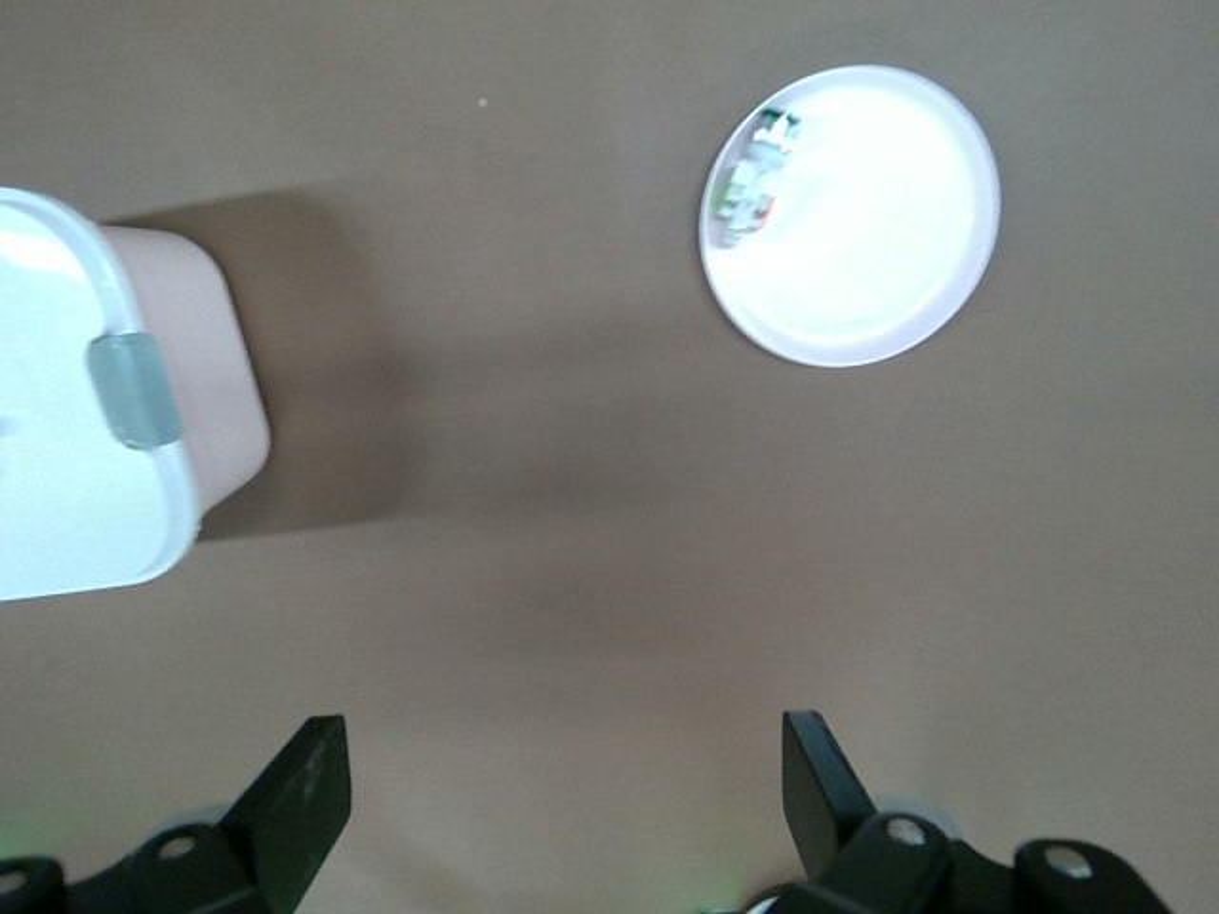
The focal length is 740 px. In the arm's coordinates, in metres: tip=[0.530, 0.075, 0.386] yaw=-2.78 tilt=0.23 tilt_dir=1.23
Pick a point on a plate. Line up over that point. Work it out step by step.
Plate: at (873, 246)
Going straight down, the gripper lands at: (673, 387)
Error right in the picture: about 0.132 m
Error up in the picture: about 0.098 m
Picture right, in the arm's axes = (cos(yaw), sin(yaw)) = (cos(-2.78), sin(-2.78)) = (-0.935, -0.354)
Picture up, in the arm's axes = (-sin(yaw), cos(yaw)) = (0.354, -0.935)
Move = error right * picture right + error up * picture up = 0.132 * (-0.935, -0.354) + 0.098 * (0.354, -0.935) = (-0.089, -0.138) m
Goal = tip + move = (0.530, 0.075) + (-0.089, -0.138) = (0.441, -0.063) m
Distance to move = sqrt((-0.089)^2 + (-0.138)^2) = 0.164 m
Lined up before moving (within 0.02 m)? 0.164 >= 0.02, so no
